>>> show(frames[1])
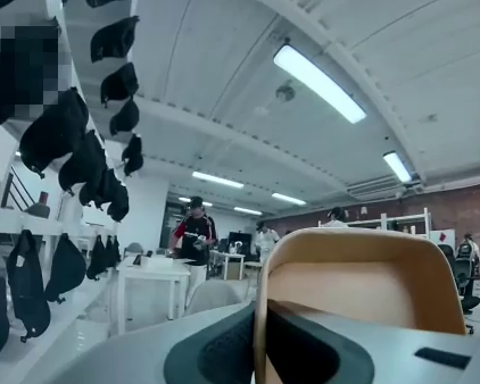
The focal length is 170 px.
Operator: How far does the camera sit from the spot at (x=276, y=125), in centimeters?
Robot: Approx. 268 cm
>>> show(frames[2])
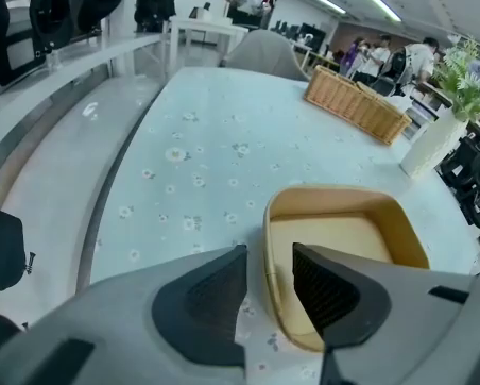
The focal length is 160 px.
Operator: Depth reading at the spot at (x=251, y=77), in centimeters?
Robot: Approx. 39 cm
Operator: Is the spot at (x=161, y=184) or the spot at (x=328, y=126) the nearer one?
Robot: The spot at (x=161, y=184)
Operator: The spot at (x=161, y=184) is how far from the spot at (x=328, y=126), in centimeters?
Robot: Approx. 34 cm
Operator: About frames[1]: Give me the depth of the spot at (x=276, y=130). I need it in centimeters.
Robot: Approx. 278 cm
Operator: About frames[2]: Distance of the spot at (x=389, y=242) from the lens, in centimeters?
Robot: Approx. 13 cm
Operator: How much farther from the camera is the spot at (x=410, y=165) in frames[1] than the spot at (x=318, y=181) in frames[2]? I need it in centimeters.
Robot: 246 cm
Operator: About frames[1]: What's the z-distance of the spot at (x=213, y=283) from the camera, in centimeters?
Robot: Approx. 100 cm
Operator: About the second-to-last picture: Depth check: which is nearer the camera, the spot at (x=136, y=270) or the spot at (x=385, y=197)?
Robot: The spot at (x=136, y=270)
